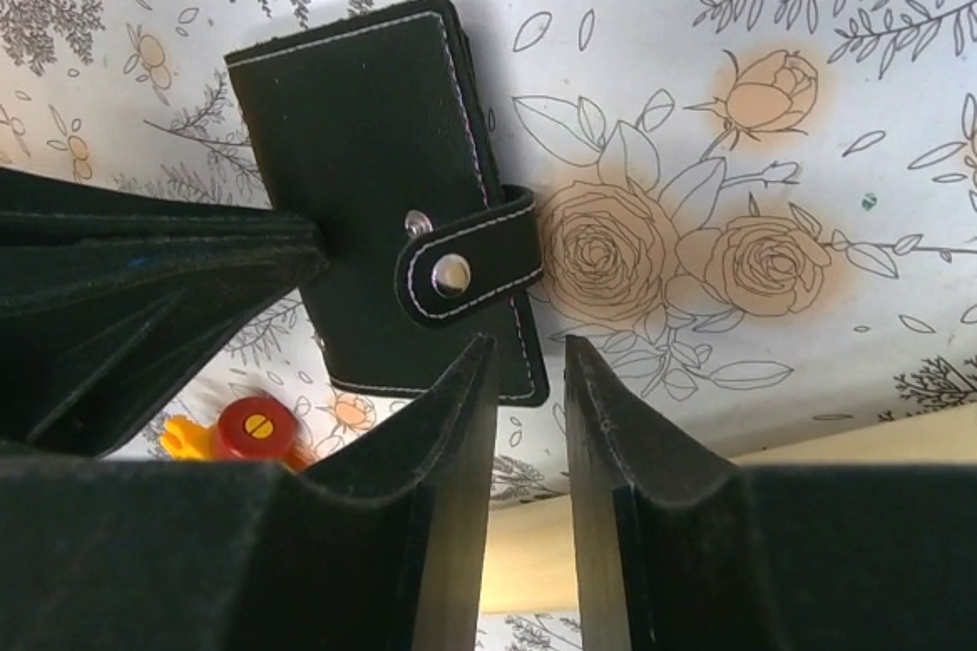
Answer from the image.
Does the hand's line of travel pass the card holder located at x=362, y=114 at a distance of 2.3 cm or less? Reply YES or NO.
NO
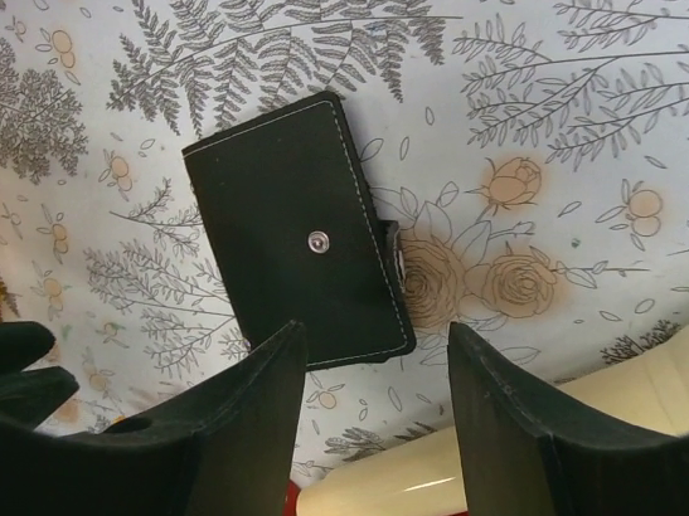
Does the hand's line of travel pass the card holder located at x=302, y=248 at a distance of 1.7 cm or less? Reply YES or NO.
NO
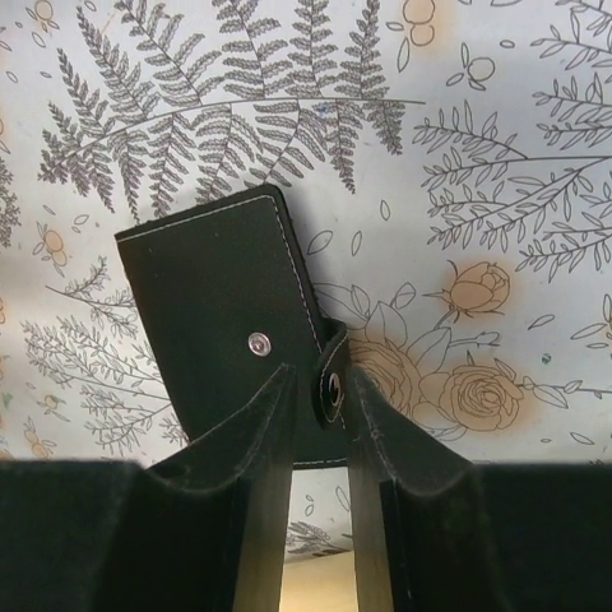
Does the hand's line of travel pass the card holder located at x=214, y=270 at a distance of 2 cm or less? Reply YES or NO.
NO
